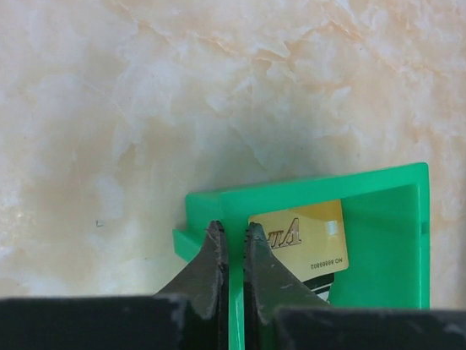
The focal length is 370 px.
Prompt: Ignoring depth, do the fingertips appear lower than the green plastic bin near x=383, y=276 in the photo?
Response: No.

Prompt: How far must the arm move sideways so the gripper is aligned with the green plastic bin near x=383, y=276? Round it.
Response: 0.08 m right.

